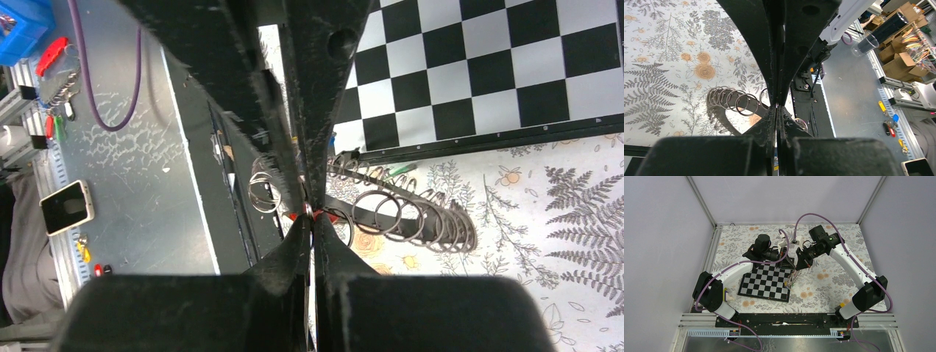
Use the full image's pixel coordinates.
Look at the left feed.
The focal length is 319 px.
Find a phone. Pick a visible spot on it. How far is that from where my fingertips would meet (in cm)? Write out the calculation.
Where the fingertips would meet: at (313, 218), depth ≈ 14.9 cm
Phone: at (67, 207), depth ≈ 62.3 cm
Ahead = object depth - fingertip depth = 62.3 - 14.9 = 47.4 cm
Right of the fingertips ≈ -48.9 cm
Down from the fingertips ≈ 3.6 cm
Straight-line distance = sqrt(ahead^2 + right^2 + down^2) = sqrt(47.4^2 + (-48.9)^2 + 3.6^2) = 68.2 cm
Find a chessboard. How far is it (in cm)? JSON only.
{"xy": [477, 66], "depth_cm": 28.9}
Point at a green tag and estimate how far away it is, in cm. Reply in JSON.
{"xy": [401, 170], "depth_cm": 34.1}
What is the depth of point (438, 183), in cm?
33.0
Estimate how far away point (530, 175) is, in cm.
29.5
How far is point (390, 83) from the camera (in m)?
0.323
